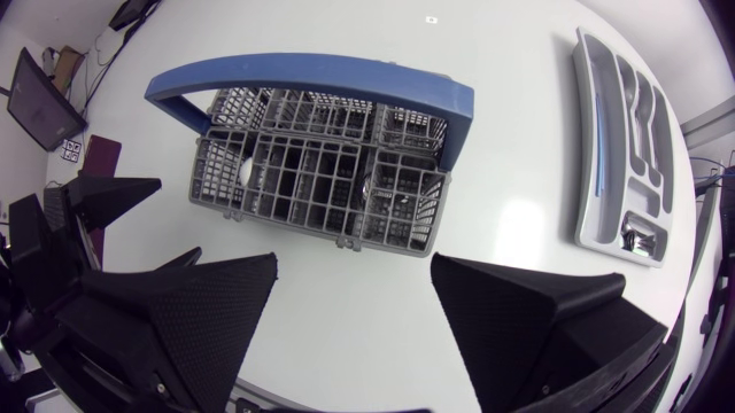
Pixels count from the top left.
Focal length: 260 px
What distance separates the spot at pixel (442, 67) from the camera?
The depth is 0.320 m.
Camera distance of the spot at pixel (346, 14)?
Estimated at 0.354 m.
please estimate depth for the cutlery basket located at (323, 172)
The cutlery basket located at (323, 172) sits about 0.208 m away.
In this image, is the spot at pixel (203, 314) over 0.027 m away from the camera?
yep
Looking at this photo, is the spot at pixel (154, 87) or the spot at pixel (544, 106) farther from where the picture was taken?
My answer is the spot at pixel (544, 106).
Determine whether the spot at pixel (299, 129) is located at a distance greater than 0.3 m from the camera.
nope
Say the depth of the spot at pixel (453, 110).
0.099 m from the camera.
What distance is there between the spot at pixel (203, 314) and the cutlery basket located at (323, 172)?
They're about 0.160 m apart.
